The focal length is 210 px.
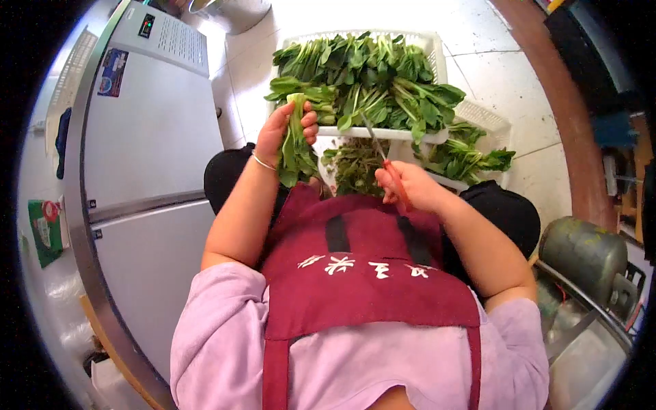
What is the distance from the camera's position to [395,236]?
35.5 cm

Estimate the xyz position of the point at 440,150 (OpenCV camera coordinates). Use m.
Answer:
(0.376, -0.237, 0.696)

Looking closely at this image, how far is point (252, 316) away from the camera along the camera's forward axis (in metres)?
0.161

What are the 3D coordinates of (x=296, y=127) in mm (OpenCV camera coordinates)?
(-66, -131, 298)

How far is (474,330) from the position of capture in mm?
160

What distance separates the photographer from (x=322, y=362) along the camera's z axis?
5.48 inches

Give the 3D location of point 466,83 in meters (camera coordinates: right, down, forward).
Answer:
(0.543, -0.559, 0.652)

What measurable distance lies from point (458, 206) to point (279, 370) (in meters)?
0.298

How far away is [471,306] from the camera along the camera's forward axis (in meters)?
0.184

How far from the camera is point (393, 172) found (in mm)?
294

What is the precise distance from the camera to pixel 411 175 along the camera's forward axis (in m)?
0.298

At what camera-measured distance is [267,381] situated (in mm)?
114

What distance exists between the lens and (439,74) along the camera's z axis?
0.382 m
